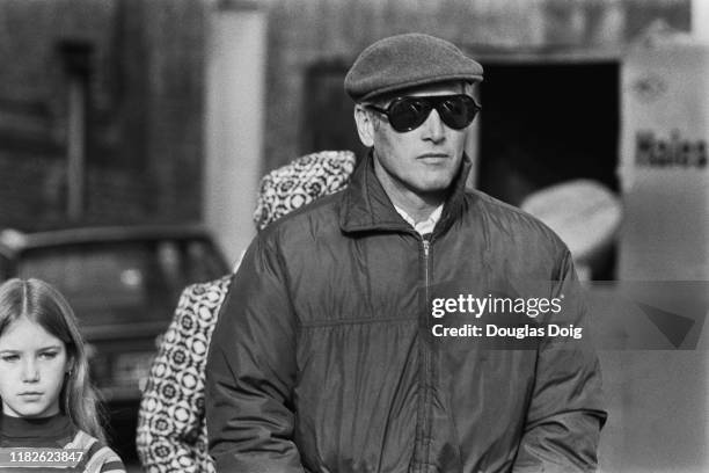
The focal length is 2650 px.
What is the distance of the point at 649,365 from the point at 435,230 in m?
3.60

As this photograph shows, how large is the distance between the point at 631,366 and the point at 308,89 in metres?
5.24

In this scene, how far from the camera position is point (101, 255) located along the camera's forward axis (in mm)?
15343

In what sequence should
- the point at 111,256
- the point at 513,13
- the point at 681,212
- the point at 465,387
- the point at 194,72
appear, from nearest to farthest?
the point at 465,387 < the point at 681,212 < the point at 111,256 < the point at 513,13 < the point at 194,72

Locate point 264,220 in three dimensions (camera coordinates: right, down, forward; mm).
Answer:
(-227, -40, 6714)

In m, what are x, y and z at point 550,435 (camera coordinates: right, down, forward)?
(0.41, 0.41, 5.48)

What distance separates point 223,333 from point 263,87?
1219 centimetres

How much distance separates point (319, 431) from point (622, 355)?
153 inches

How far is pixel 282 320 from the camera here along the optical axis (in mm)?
5516

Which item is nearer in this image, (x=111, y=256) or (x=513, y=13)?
(x=111, y=256)

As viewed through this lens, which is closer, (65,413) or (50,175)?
(65,413)

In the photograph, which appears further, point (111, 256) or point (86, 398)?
point (111, 256)

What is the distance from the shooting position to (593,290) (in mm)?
12248

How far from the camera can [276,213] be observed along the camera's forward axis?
21.9 ft

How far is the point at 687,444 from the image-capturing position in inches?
392

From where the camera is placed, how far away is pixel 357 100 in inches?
231

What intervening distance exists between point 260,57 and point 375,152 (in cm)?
1134

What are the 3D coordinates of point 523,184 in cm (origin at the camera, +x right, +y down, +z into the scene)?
(89, -27, 1402)

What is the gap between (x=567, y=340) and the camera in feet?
18.3

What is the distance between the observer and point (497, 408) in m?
5.47

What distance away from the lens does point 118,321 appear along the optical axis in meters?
14.9

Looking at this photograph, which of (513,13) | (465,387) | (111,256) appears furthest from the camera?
(513,13)

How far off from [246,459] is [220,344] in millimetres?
300
